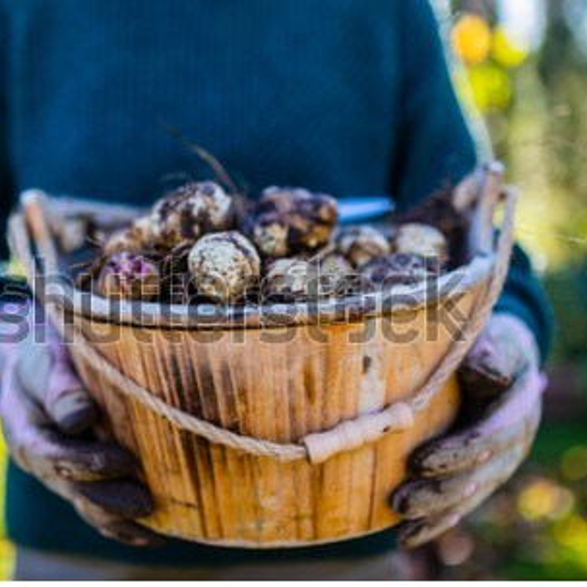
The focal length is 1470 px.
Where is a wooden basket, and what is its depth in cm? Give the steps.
Pixel: (274, 390)
Edges: (99, 401), (452, 374)
Size in the image = √((452 - 99)² + (401 - 374)²) = 354 px
Physical size ≈ 24.2 cm
Depth = focal length × physical size / size in the image = 1470 × 24.2 / 354 = 100.5 cm
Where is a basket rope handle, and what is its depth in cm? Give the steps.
Pixel: (312, 440)
Edges: (61, 328), (483, 328)
Size in the image = 483 - 61 = 422 px
Physical size ≈ 28.9 cm
Depth = focal length × physical size / size in the image = 1470 × 28.9 / 422 = 100.7 cm
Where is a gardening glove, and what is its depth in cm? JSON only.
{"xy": [62, 431], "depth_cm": 106.8}
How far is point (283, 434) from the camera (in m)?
1.005
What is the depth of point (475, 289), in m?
1.013
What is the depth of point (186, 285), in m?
1.023
